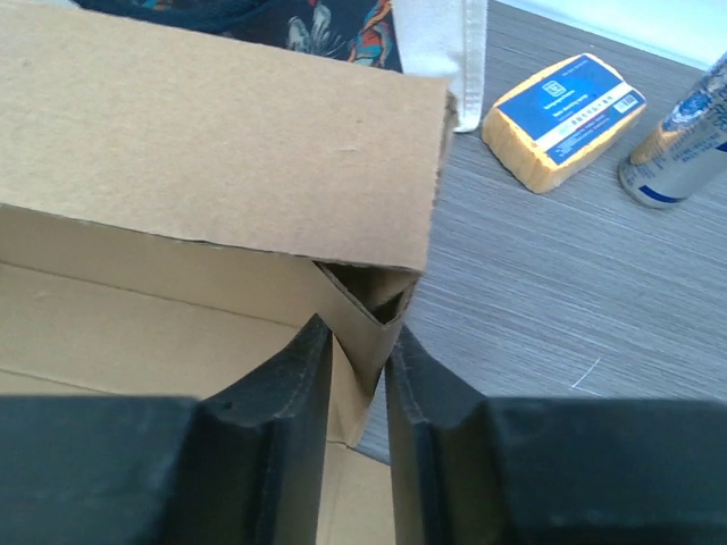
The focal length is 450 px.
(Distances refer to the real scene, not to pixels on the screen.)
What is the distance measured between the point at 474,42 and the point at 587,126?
0.322 feet

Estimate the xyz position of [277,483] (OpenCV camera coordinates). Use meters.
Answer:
(-0.013, 0.032, 0.067)

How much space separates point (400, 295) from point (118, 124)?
6.6 cm

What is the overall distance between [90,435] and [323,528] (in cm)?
22.3

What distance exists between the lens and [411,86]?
3.92 inches

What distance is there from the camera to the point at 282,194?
85 mm

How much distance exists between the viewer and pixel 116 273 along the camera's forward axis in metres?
0.24

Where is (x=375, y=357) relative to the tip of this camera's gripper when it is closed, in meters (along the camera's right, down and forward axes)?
(0.005, 0.004, -0.036)

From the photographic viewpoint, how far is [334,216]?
0.08 meters

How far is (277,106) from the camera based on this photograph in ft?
0.31

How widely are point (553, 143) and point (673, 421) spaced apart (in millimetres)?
298

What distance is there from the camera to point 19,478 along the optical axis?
0.101 ft

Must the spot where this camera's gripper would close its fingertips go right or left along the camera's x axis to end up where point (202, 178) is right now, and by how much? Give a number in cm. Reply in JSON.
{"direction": "left", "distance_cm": 2.8}

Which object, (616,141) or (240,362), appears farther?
(616,141)

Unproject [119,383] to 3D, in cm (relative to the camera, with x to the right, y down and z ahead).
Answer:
(-13.3, 6.0, 23.9)

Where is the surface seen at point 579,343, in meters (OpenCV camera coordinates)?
(0.134, 0.044, 0.276)

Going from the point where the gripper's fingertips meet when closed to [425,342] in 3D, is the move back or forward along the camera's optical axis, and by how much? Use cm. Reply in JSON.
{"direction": "forward", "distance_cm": 11.8}

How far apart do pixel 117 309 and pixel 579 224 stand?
305mm

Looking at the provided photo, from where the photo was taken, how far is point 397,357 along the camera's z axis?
0.11 metres

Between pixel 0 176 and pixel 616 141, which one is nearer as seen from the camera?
pixel 0 176

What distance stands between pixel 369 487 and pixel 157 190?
0.20 metres

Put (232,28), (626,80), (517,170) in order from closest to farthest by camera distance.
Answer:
(232,28) < (517,170) < (626,80)

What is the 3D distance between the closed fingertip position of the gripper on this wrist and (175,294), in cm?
14.8

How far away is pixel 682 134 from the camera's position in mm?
274

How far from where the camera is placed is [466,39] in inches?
11.09

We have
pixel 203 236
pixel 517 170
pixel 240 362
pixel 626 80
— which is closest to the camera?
pixel 203 236
